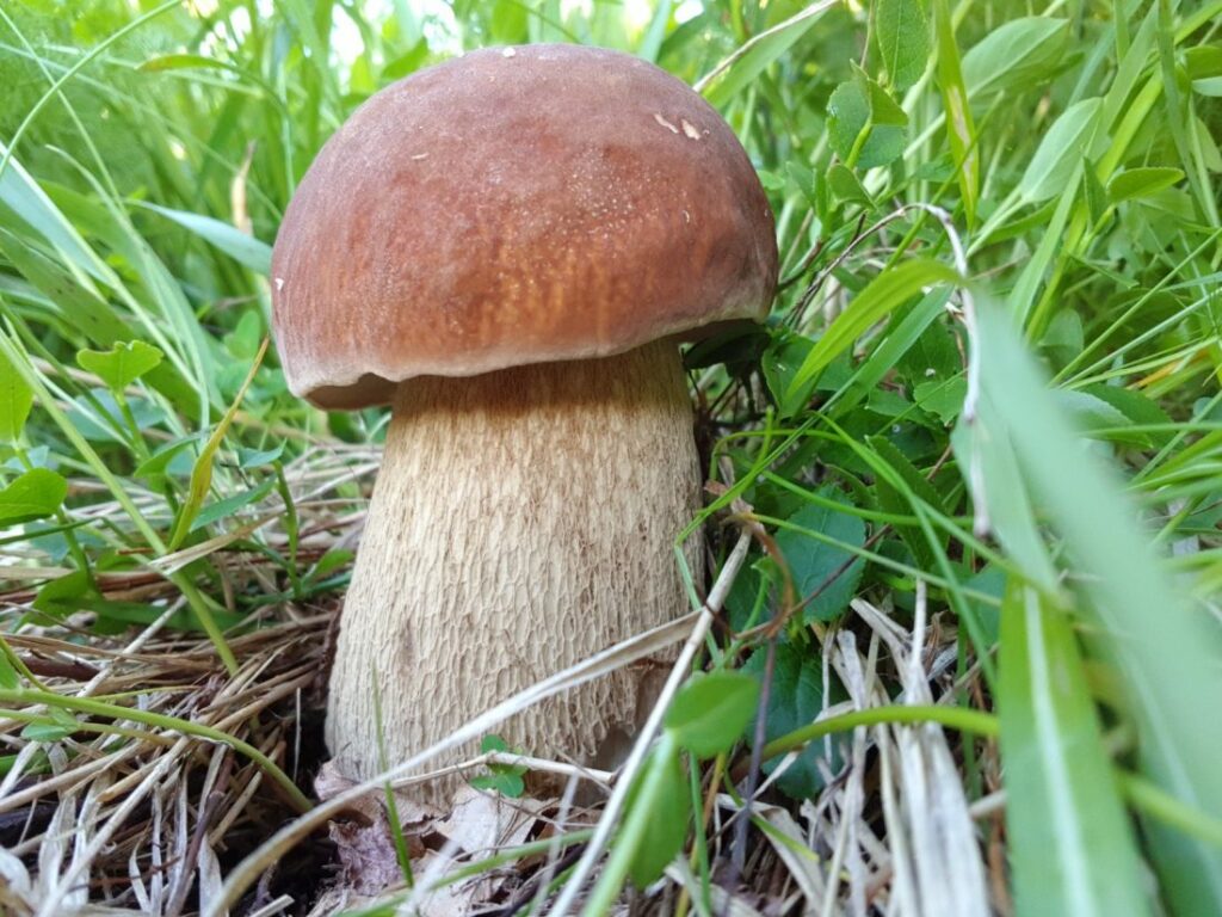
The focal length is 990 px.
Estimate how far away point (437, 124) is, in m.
0.167
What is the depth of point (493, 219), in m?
0.157
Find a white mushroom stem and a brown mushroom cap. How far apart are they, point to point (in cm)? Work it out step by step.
White mushroom stem: pixel (517, 554), depth ≈ 18.2 cm
Brown mushroom cap: pixel (513, 225), depth ≈ 15.7 cm
Gap across the image ≈ 5.5 cm
Depth gap = 18.2 - 15.7 = 2.5 cm
Total distance = √(gap across the image² + depth gap²) = √(5.5² + 2.5²) = 6.0 cm
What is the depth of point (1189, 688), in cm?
8.9
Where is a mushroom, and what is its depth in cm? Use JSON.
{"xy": [517, 375], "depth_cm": 18.5}
